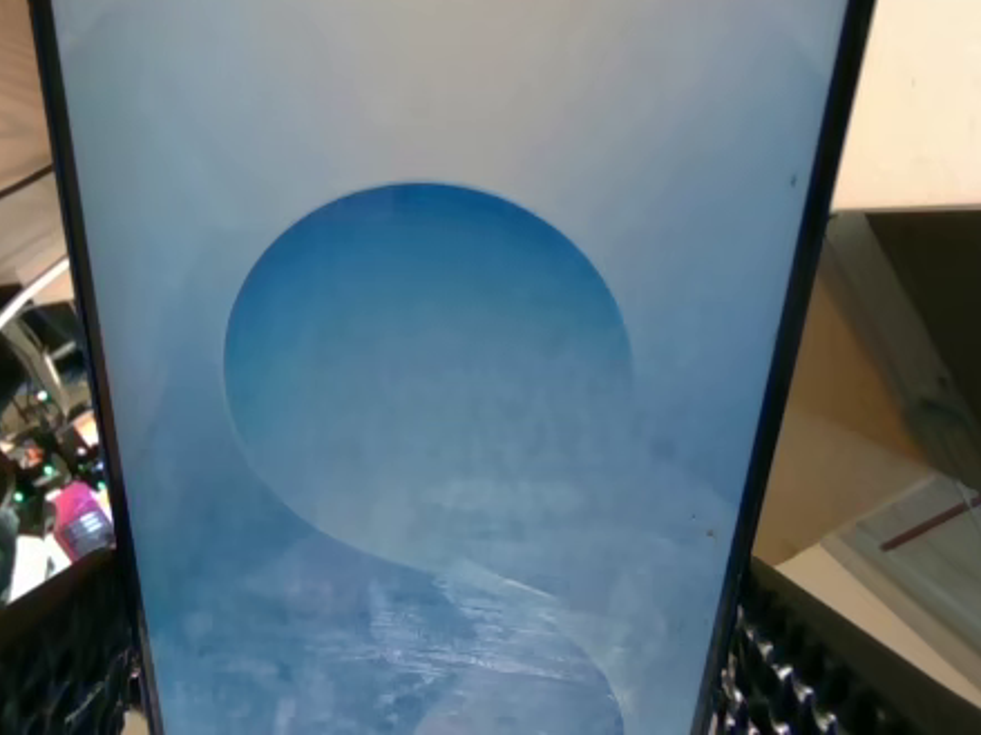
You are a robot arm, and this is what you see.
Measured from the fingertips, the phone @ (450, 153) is 5.8 centimeters away.
